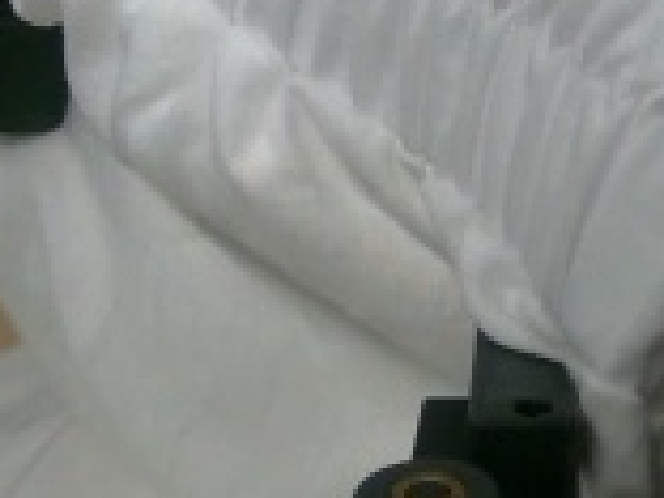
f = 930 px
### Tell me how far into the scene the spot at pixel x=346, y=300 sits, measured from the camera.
12.0 cm

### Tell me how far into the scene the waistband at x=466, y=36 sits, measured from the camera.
9.9 cm

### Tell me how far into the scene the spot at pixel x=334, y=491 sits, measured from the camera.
13.3 cm

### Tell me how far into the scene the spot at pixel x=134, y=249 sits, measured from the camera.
15.0 cm

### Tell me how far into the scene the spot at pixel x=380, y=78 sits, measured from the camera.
11.1 cm

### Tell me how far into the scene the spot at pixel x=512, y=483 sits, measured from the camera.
7.8 cm

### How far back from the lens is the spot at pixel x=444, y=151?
10.4 cm

